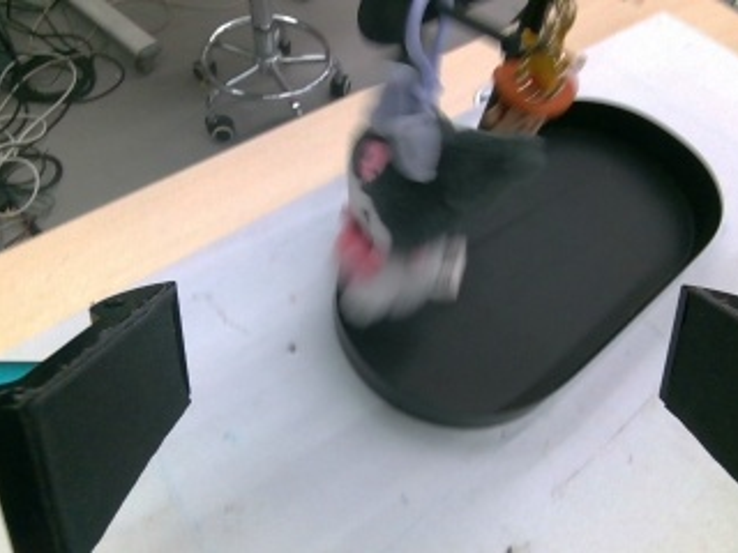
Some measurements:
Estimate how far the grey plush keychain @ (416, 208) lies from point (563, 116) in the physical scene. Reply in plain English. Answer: The Euclidean distance from point (563, 116) to the grey plush keychain @ (416, 208) measures 0.235 meters.
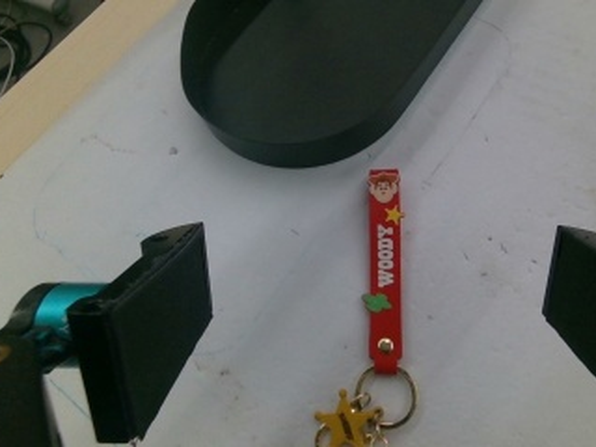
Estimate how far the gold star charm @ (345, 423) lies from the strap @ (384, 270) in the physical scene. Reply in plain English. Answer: The Euclidean distance from the strap @ (384, 270) to the gold star charm @ (345, 423) measures 0.076 meters.
